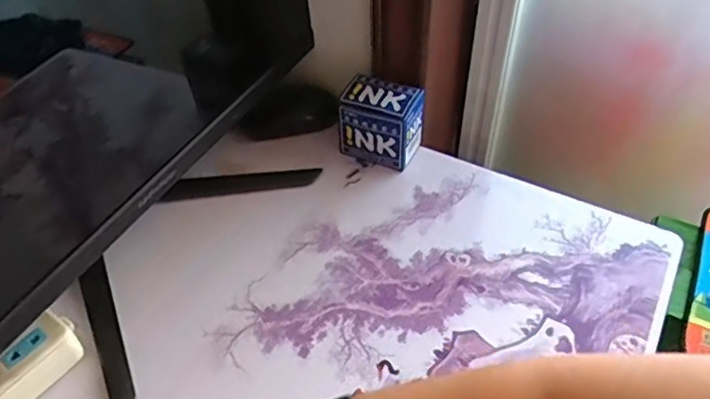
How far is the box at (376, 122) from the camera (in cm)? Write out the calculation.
Edges: (379, 78), (380, 165)
True size ≈ 8.8 cm
Size in the image = sqrt((380 - 379)^2 + (165 - 78)^2) = 87 px
Focal length ≈ 600 px
Distance = focal length * true size / size in the image = 600 * 8.8 / 87 = 60.7 cm
